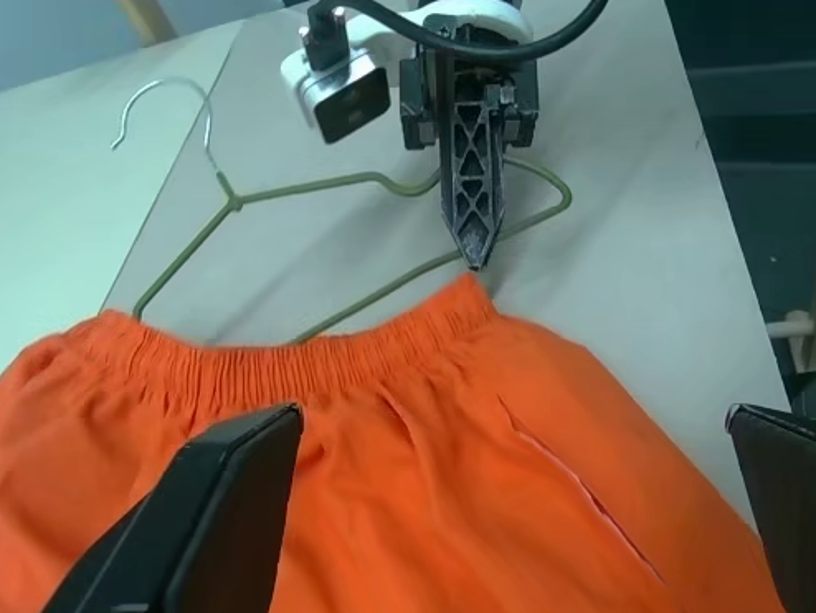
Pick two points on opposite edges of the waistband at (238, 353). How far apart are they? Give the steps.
True span ≈ 17.9 cm
Endpoints: (104, 367), (471, 330)
Span in the image = sqrt((471 - 104)^2 + (367 - 330)^2) = 369 px
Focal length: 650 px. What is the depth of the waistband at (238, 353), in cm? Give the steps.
Depth = focal length * true span / span in the image = 650 * 17.9 / 369 = 31.5 cm
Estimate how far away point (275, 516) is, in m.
0.09
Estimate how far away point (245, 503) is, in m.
0.08
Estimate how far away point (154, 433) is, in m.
0.29
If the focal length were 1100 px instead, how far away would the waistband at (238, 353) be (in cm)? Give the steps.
Depth = focal length * true span / span in the image = 1100 * 17.9 / 369 = 53.4 cm
